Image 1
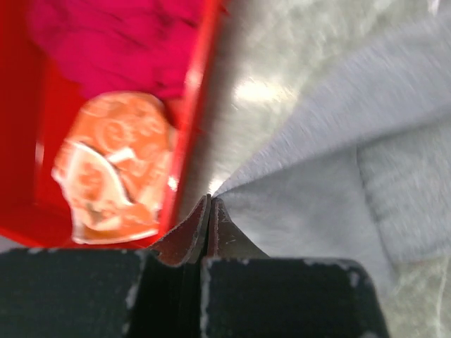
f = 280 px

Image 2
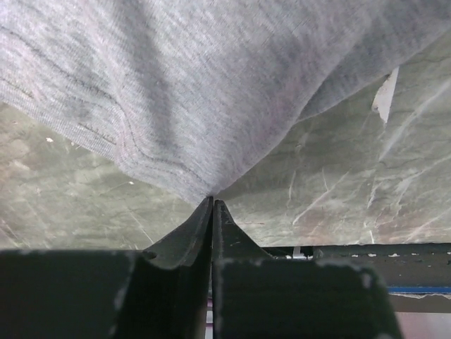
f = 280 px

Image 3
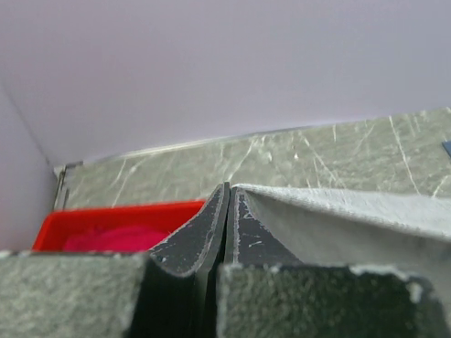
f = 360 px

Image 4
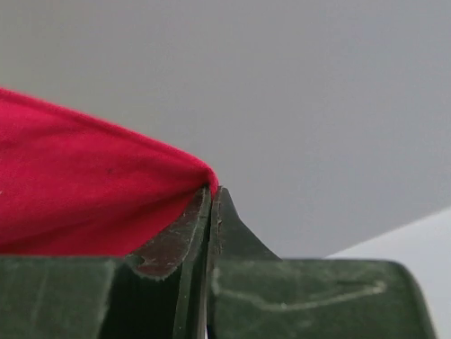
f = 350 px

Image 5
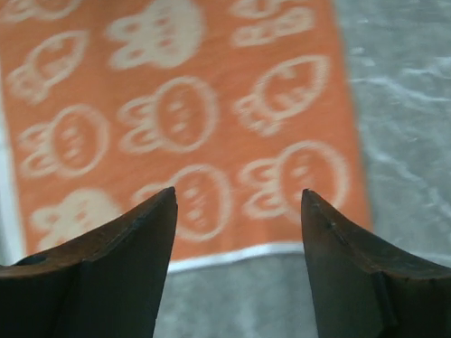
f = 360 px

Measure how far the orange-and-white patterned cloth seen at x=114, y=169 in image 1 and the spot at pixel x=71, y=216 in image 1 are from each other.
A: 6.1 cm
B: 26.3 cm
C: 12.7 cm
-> C: 12.7 cm
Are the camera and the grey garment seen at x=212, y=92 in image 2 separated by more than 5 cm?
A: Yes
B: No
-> A: Yes
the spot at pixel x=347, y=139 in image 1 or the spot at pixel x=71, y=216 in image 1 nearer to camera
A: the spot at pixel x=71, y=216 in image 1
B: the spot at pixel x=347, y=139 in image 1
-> B: the spot at pixel x=347, y=139 in image 1
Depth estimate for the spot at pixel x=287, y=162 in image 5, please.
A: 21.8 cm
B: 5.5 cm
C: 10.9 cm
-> A: 21.8 cm
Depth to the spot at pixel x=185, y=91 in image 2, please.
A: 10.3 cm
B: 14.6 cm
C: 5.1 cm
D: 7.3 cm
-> A: 10.3 cm
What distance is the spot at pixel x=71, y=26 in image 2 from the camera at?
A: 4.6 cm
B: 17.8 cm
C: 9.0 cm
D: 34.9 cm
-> C: 9.0 cm
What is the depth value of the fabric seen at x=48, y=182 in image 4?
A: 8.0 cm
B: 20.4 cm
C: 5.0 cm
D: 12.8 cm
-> B: 20.4 cm
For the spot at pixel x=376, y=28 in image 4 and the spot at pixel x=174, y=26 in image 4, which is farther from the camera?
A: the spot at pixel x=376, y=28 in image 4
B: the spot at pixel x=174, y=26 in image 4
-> B: the spot at pixel x=174, y=26 in image 4
